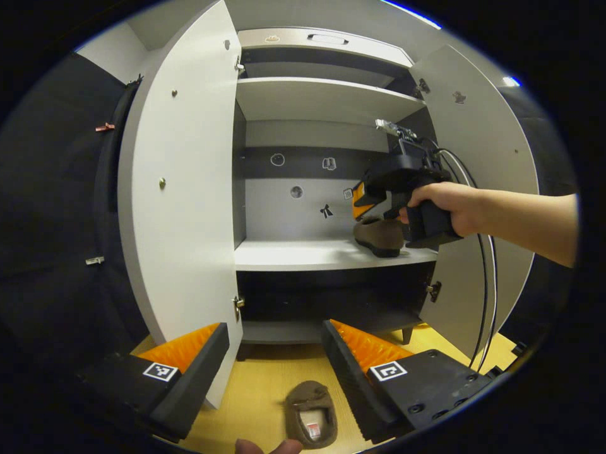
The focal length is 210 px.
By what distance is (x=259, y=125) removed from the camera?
0.579 meters

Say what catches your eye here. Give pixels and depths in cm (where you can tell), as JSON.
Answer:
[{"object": "yellow wooden floor", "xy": [262, 384]}, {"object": "shoe cabinet", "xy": [313, 101], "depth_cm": 45.3}]

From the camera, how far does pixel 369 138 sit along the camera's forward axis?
0.631 m

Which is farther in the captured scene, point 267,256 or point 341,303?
point 341,303

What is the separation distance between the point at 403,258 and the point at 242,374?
1.617 ft

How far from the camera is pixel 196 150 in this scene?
181 mm

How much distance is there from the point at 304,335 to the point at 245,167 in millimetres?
564

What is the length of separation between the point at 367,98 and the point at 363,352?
0.581 m

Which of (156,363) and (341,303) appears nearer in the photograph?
(156,363)

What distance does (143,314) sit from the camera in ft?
0.334

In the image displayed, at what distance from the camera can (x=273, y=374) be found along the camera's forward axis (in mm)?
368

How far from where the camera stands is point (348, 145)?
62.6 centimetres

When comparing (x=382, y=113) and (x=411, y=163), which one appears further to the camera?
(x=382, y=113)

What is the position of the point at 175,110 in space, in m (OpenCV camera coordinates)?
(-0.106, -0.120, 0.122)

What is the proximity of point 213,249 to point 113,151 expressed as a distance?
949 mm

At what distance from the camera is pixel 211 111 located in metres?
0.208

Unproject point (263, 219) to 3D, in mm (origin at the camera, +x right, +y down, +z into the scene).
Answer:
(-124, -26, 626)

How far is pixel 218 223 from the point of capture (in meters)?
0.275
